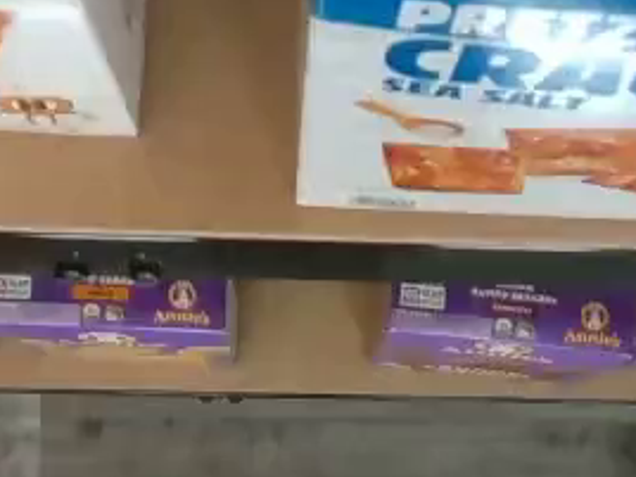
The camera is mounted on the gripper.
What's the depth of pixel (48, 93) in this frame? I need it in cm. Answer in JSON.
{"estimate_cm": 31.0}
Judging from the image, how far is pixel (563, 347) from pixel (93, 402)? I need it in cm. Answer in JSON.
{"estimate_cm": 40.1}
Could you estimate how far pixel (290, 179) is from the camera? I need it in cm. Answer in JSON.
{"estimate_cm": 34.8}
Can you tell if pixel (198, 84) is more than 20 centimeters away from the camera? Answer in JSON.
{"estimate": true}
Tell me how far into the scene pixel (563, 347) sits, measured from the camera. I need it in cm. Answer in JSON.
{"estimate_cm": 80.1}
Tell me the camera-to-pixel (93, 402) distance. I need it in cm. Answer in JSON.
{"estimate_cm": 105.6}
